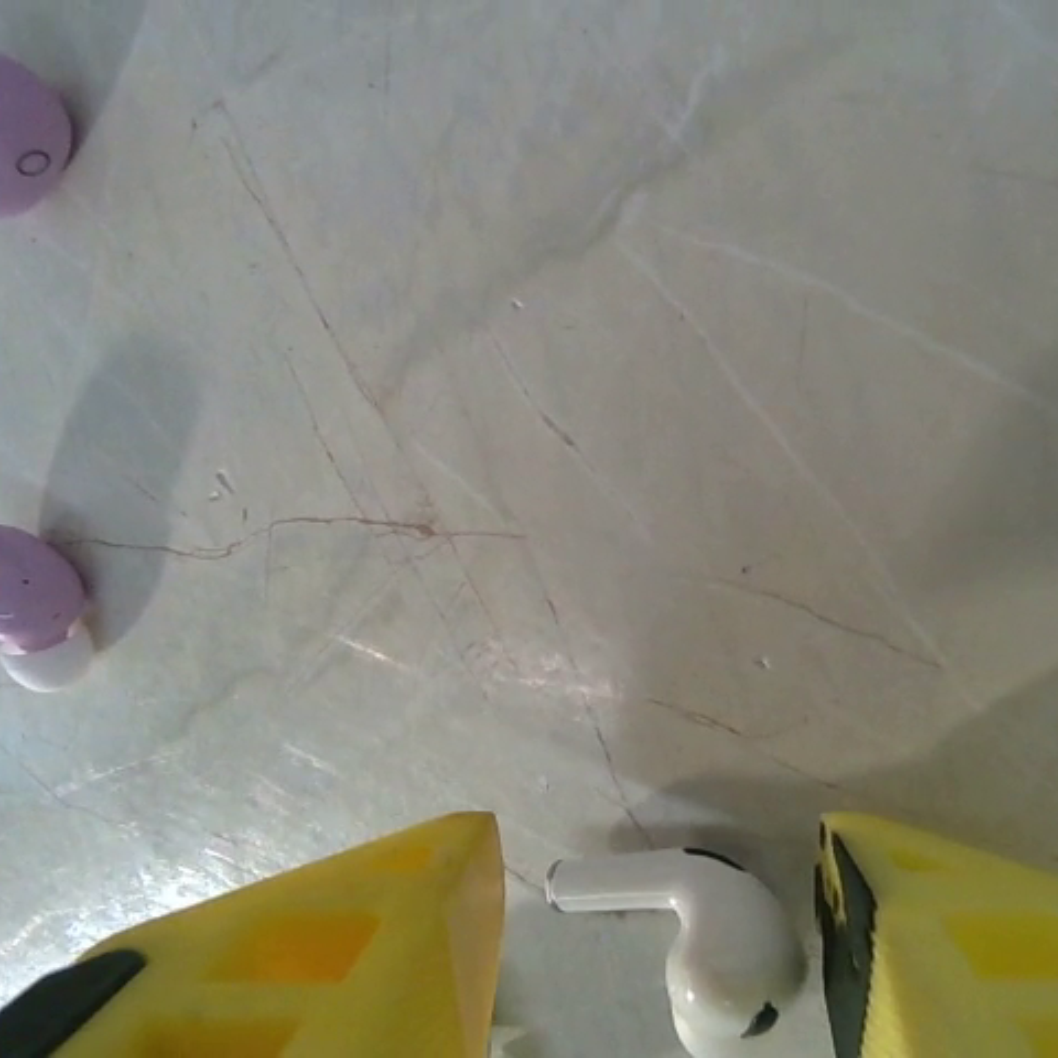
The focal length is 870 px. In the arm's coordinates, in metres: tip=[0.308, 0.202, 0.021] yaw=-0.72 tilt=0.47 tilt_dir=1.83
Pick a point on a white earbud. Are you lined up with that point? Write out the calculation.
White earbud: at (735, 968)
Spot straight below the gripper: (690, 814)
Error right in the image: about 0.009 m
Error up in the image: about -0.011 m
Image right, in the arm's axes = (cos(yaw), sin(yaw)) = (cos(-0.72), sin(-0.72)) = (0.752, -0.659)
Image up, in the arm's axes = (-sin(yaw), cos(yaw)) = (0.659, 0.752)
Move = error right * image right + error up * image up = 0.009 * (0.752, -0.659) + (-0.011) * (0.659, 0.752) = (0.000, -0.014) m
Target = tip + move = (0.308, 0.202) + (0.000, -0.014) = (0.308, 0.188) m
Distance to move = sqrt(0.000^2 + (-0.014)^2) = 0.014 m
Lined up (within 0.02 m)? 0.014 < 0.02, so yes
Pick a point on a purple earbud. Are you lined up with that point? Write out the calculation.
Purple earbud: at (9, 126)
Spot straight below the gripper: (690, 814)
Error right in the image: about -0.087 m
Error up in the image: about 0.082 m
Image right, in the arm's axes = (cos(yaw), sin(yaw)) = (cos(-0.72), sin(-0.72)) = (0.752, -0.659)
Image up, in the arm's axes = (-sin(yaw), cos(yaw)) = (0.659, 0.752)
Move = error right * image right + error up * image up = -0.087 * (0.752, -0.659) + 0.082 * (0.659, 0.752) = (-0.011, 0.119) m
Target = tip + move = (0.308, 0.202) + (-0.011, 0.119) = (0.297, 0.321) m
Distance to move = sqrt((-0.011)^2 + 0.119^2) = 0.120 m
Lined up (within 0.02 m)? 0.120 >= 0.02, so no
